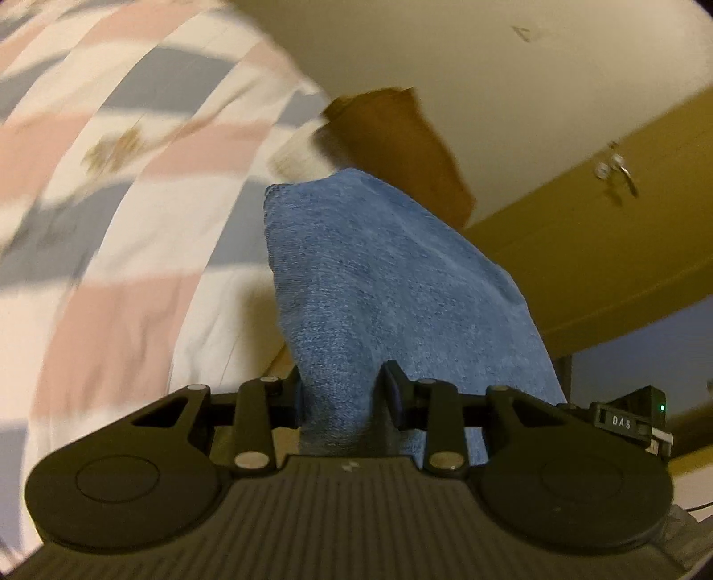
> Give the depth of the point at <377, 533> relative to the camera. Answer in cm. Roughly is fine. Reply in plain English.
The depth of the point at <377, 533> is 4 cm.
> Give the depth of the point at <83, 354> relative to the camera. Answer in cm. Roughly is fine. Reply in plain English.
The depth of the point at <83, 354> is 22 cm.
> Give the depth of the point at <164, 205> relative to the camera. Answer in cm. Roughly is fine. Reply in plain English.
The depth of the point at <164, 205> is 32 cm.
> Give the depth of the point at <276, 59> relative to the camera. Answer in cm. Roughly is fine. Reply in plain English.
The depth of the point at <276, 59> is 51 cm.
